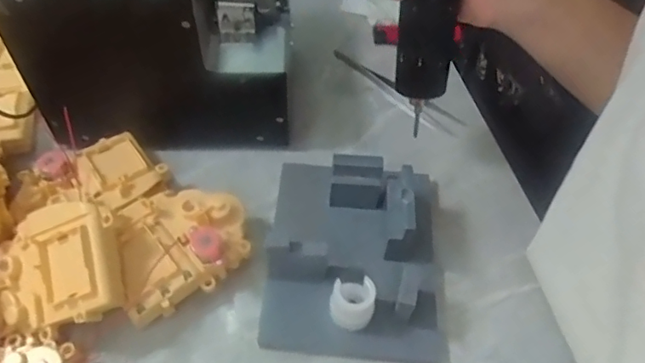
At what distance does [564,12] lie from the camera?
0.335m

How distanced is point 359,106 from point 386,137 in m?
0.039

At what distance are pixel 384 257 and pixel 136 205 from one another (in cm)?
16.6

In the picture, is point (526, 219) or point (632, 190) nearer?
point (632, 190)

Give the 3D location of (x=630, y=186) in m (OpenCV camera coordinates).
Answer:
(0.153, 0.002, 0.287)

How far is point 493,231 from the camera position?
1.301ft

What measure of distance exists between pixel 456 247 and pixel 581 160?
99 mm

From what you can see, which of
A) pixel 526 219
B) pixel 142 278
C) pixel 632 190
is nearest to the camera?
pixel 632 190

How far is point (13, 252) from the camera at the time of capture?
326mm

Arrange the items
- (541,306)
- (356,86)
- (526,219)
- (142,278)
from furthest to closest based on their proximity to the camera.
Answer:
(356,86) > (526,219) > (541,306) > (142,278)

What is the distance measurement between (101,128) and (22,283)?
0.151m

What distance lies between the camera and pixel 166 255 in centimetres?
33.1

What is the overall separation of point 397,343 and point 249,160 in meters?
0.174

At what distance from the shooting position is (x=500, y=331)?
35.1cm

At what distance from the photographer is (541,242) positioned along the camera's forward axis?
13.98 inches

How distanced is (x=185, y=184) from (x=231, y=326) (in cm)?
12.0

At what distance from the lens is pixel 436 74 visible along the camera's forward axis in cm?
35.9

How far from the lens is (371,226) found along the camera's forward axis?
380mm

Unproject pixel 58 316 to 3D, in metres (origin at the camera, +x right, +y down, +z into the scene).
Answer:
(-0.151, 0.077, 0.305)

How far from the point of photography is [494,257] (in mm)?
384

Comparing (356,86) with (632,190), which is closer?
(632,190)

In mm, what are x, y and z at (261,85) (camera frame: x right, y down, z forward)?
(-43, -67, 377)
